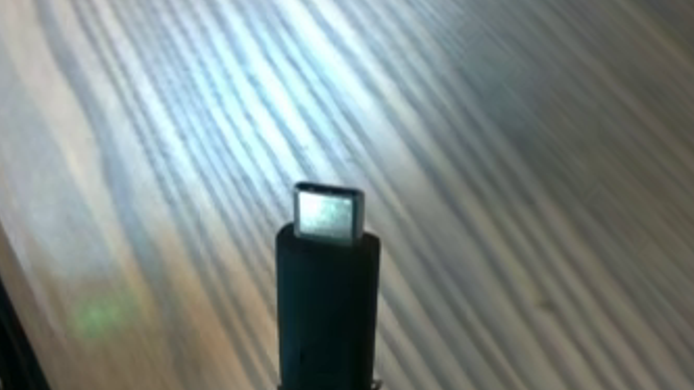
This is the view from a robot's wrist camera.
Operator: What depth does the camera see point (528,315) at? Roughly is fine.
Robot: 16 centimetres.
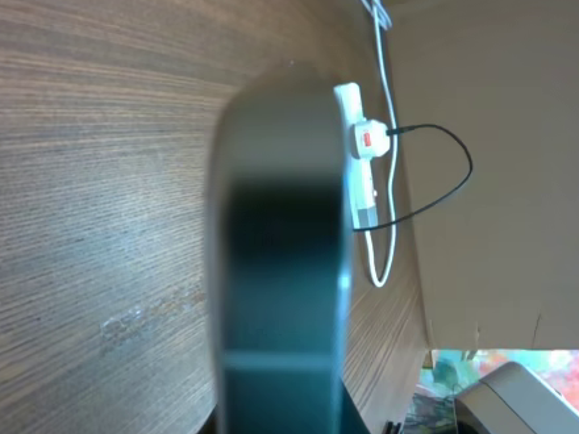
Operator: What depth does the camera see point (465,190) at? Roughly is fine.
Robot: 89 centimetres.
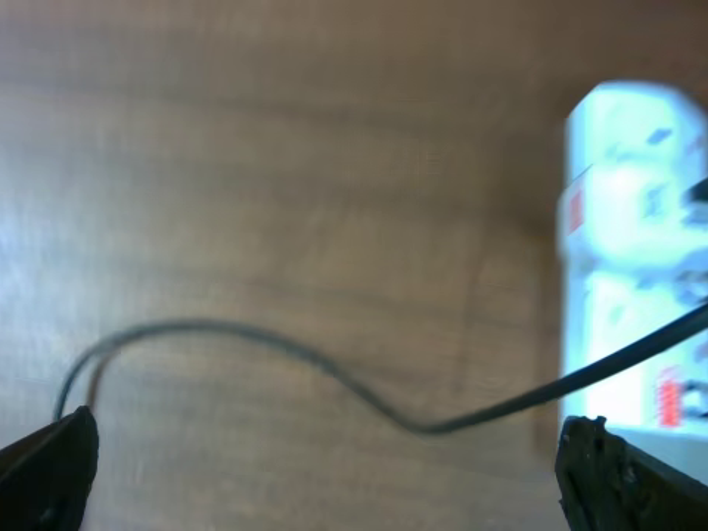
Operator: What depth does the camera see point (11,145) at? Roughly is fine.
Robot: 27 centimetres.
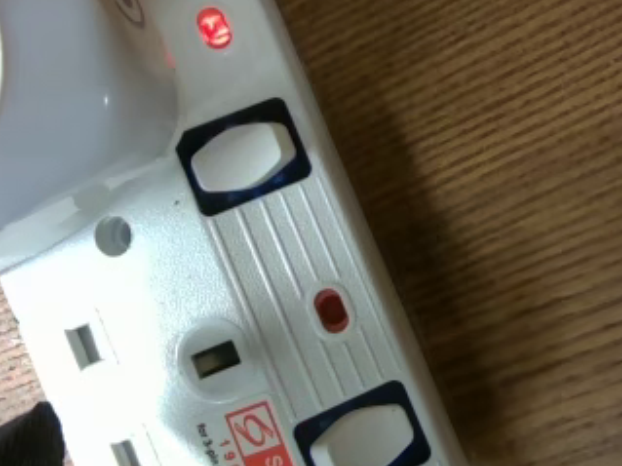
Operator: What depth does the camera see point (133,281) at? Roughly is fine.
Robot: 11 centimetres.
